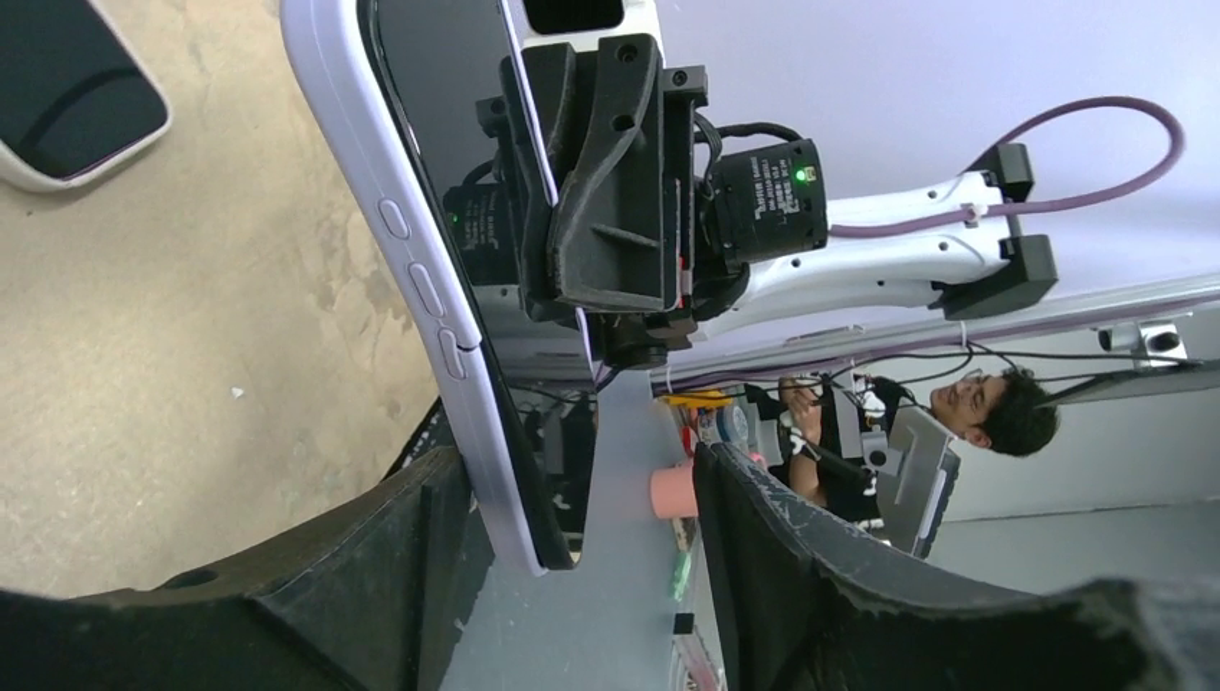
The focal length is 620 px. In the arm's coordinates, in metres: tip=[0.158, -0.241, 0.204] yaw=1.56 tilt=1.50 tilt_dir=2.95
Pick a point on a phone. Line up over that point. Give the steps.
Phone: at (87, 115)
Where the gripper would land: (57, 534)
Offset right in the picture ≈ -0.060 m, ignoring height (the point only appears right of the landing spot because of the viewpoint)
Offset up in the picture ≈ 0.139 m
Picture right, in the arm's axes = (cos(yaw), sin(yaw)) = (cos(1.56), sin(1.56)) = (0.011, 1.000)
Picture up, in the arm's axes = (-sin(yaw), cos(yaw)) = (-1.000, 0.011)
Move = offset right × picture right + offset up × picture up = -0.060 × (0.011, 1.000) + 0.139 × (-1.000, 0.011) = (-0.140, -0.058) m
New position = tip + move = (0.158, -0.241) + (-0.140, -0.058) = (0.018, -0.299) m
Length of the move = √((-0.140)² + (-0.058)²) = 0.152 m
Already lined up (within 0.02 m)? 0.152 ≥ 0.02, so no
